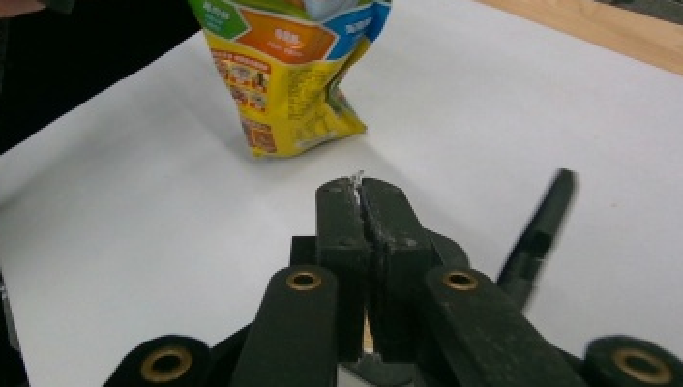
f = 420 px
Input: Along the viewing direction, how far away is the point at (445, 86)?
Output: Around 36.8 cm.
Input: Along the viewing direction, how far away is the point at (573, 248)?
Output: Around 26.5 cm.
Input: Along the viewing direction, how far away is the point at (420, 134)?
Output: Around 34.3 cm.
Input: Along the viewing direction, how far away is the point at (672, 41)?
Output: Around 37.3 cm.
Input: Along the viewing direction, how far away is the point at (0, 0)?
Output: Around 30.8 cm.
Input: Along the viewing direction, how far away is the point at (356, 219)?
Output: Around 9.1 cm.
